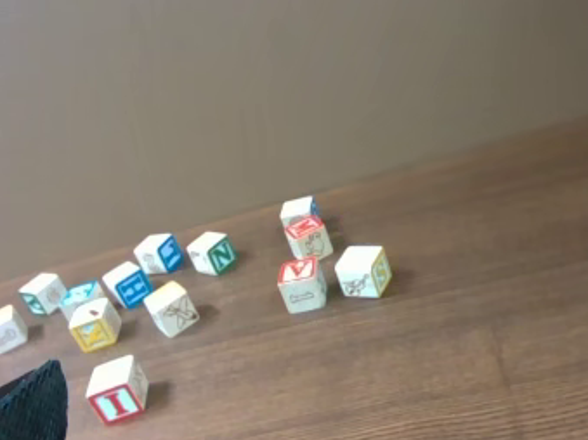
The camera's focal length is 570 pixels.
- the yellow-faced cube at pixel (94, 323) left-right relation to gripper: Left.
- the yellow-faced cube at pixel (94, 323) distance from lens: 48 cm.
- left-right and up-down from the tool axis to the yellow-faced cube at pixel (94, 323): Left: 21 cm, then down: 23 cm.
